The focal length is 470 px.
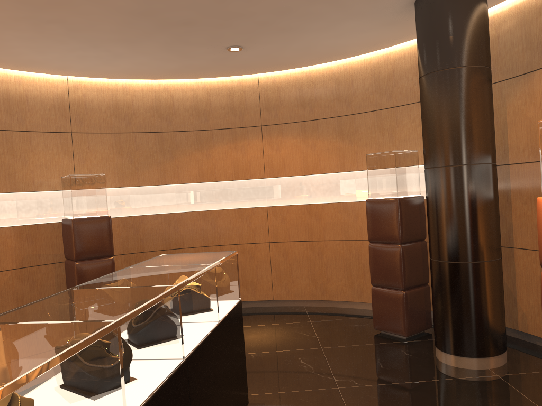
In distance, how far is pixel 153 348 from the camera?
197 centimetres

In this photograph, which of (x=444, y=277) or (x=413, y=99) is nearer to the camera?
(x=444, y=277)

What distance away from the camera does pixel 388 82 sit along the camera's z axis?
584 centimetres

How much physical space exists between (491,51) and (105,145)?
480 centimetres

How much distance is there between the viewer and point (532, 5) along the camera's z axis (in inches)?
168

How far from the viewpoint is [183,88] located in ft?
21.9

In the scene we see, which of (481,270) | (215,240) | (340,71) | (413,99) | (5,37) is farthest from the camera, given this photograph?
(215,240)

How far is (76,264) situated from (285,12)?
353 cm

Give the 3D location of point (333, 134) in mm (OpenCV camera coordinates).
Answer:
(838, -931, 6326)

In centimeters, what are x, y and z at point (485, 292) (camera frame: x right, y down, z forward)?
(184, 76, 403)

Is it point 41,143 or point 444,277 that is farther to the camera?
point 41,143

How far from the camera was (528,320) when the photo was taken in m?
4.57

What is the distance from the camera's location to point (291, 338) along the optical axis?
17.3 feet

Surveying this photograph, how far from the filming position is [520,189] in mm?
4550

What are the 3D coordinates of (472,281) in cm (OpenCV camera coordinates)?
(173, 67, 403)

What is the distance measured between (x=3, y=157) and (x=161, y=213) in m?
2.05

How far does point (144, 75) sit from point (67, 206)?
6.63ft

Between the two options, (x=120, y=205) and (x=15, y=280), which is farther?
(x=120, y=205)

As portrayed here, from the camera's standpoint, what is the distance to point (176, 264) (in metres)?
3.03

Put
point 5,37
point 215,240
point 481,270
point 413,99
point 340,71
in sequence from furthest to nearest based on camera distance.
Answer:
point 215,240
point 340,71
point 413,99
point 5,37
point 481,270

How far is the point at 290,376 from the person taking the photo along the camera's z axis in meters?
4.17

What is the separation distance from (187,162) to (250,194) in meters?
1.00

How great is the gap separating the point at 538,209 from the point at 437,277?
135 centimetres
